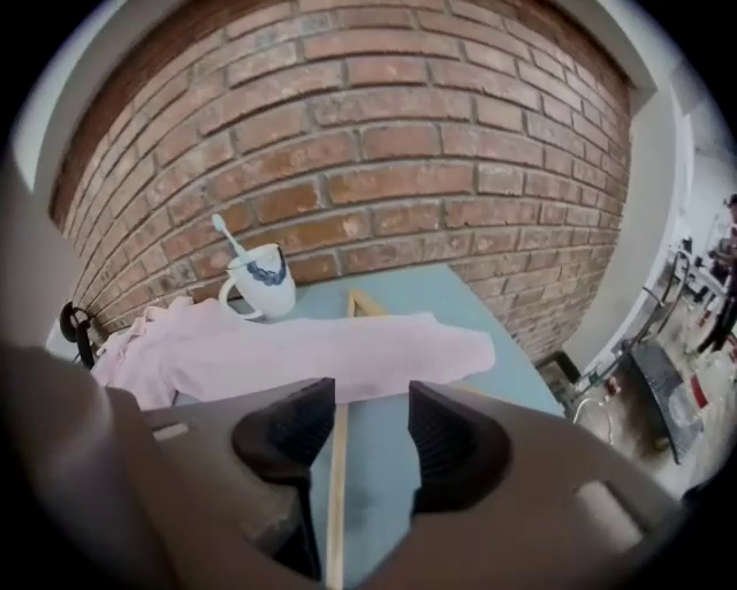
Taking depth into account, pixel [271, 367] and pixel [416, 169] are 32 centimetres apart.
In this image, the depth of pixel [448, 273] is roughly 27 centimetres.
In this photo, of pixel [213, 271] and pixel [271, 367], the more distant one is pixel [213, 271].
